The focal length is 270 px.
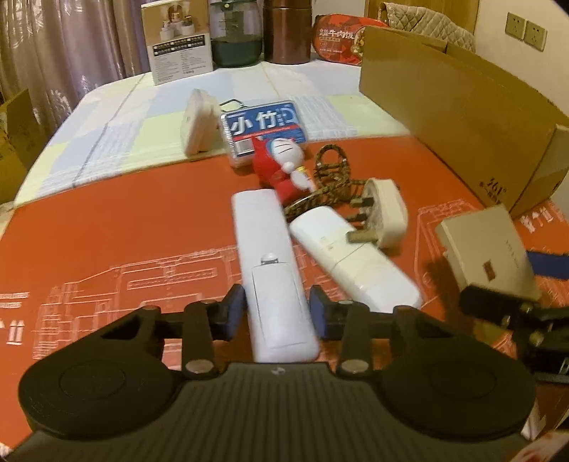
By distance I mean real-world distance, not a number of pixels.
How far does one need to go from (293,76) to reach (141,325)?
1.655ft

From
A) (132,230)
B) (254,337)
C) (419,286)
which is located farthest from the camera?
(132,230)

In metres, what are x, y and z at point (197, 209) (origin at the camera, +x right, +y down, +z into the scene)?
(-0.072, -0.015, 0.229)

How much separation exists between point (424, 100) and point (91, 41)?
154.5cm

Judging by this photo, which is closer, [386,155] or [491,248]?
[491,248]

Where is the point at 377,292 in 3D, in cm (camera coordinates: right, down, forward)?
(6.1, 4.1, 15.4)

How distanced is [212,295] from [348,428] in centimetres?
14.8

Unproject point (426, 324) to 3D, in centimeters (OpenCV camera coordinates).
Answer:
(5.2, 3.4, 7.9)

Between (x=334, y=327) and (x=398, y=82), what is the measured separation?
1.172 ft

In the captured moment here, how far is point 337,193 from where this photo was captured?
0.220m

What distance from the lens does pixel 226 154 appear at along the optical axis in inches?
11.19

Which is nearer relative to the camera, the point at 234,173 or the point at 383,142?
the point at 234,173

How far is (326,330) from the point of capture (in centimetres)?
10.3

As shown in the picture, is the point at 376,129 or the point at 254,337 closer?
the point at 254,337

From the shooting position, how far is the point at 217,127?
26.3cm

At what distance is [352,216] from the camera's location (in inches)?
7.95

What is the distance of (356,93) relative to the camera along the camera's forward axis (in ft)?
1.346

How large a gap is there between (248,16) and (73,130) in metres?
0.416

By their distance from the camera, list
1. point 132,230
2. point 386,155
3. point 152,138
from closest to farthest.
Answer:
point 132,230 → point 386,155 → point 152,138

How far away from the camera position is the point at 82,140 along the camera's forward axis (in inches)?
12.89

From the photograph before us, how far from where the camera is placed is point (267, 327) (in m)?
0.135

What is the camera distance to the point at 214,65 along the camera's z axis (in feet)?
1.675

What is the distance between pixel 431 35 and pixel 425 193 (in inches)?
26.87
